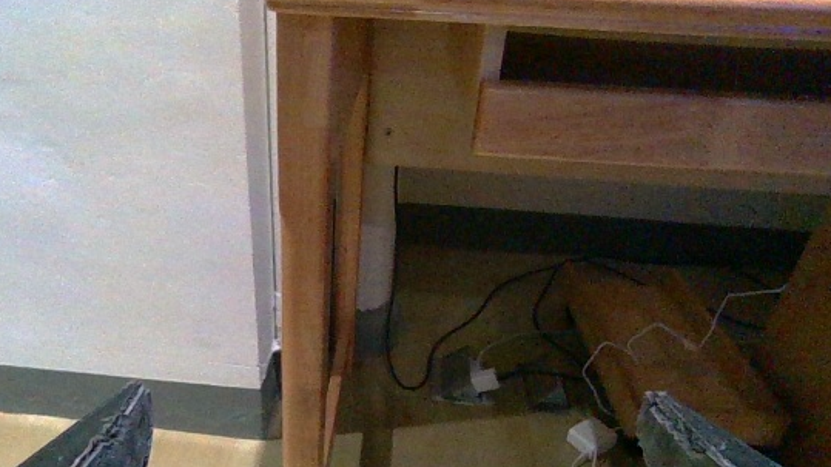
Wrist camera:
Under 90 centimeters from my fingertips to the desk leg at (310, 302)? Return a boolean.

true

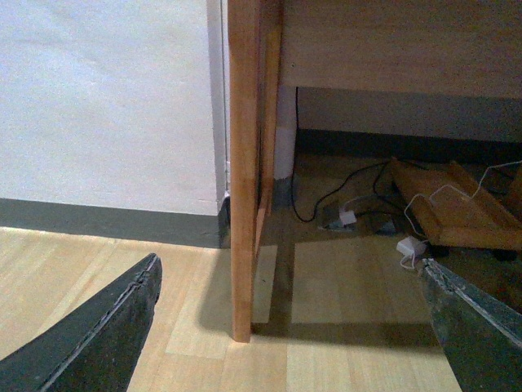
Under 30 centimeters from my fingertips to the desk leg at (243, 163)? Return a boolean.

false

